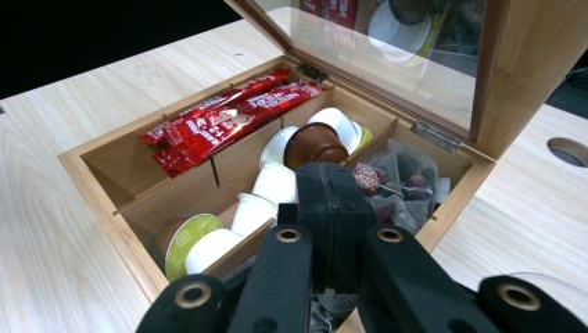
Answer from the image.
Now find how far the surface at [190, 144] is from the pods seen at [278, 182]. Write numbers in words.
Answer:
Seven centimetres.
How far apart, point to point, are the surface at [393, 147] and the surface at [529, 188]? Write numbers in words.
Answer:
Nineteen centimetres.
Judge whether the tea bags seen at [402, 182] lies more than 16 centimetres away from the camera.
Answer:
Yes.
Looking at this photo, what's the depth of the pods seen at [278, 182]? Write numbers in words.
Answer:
Twenty-three centimetres.
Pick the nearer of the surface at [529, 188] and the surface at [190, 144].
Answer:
The surface at [190, 144].
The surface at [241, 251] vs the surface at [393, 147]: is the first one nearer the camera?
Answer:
Yes.
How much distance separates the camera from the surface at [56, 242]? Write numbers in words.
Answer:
Twenty-five centimetres.
